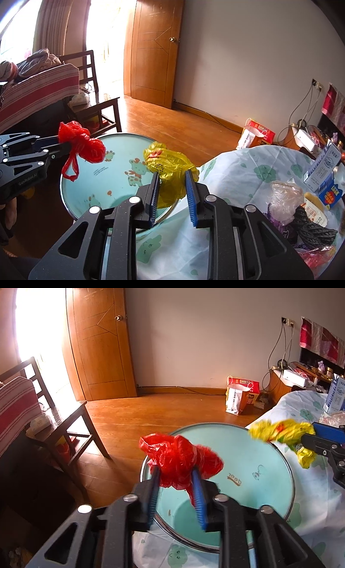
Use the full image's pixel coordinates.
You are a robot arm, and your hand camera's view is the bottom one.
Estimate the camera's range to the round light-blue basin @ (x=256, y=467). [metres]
0.254 m
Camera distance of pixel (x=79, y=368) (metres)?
1.575 m
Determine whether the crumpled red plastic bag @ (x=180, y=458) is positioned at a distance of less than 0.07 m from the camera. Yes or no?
No
